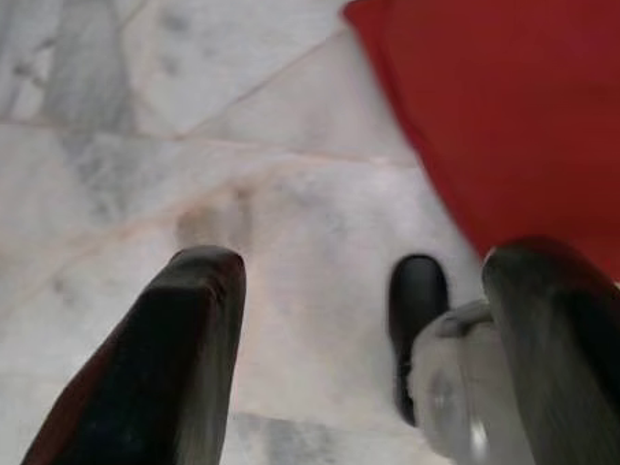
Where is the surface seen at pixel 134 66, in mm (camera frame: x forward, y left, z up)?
(655, 206, 196)

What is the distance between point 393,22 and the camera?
514 millimetres

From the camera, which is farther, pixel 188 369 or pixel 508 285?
pixel 508 285

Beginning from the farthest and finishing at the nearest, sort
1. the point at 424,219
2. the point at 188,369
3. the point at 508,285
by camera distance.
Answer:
the point at 424,219
the point at 508,285
the point at 188,369

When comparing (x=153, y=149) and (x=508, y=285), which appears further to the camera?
(x=153, y=149)

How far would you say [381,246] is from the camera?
2.068ft

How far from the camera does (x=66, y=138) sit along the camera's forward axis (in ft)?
2.196

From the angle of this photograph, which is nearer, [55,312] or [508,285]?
[508,285]

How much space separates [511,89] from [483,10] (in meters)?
0.060

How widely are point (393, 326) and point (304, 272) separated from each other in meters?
0.118

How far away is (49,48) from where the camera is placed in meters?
0.667

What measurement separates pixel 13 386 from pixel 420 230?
1.760 ft

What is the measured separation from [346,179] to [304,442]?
12.27 inches

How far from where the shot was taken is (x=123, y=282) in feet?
2.196

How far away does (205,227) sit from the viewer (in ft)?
2.144

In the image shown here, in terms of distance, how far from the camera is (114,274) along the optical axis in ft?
2.199

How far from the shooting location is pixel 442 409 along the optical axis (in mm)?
291

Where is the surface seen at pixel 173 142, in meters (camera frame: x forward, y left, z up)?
(0.654, 0.161, 0.106)

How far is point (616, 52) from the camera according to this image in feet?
1.048

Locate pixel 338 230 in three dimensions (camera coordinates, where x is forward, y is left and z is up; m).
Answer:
(0.635, -0.033, 0.003)

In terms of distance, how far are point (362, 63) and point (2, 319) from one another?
1.758ft

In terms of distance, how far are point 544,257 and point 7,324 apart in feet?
2.424

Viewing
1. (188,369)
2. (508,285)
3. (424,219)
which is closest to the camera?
(188,369)
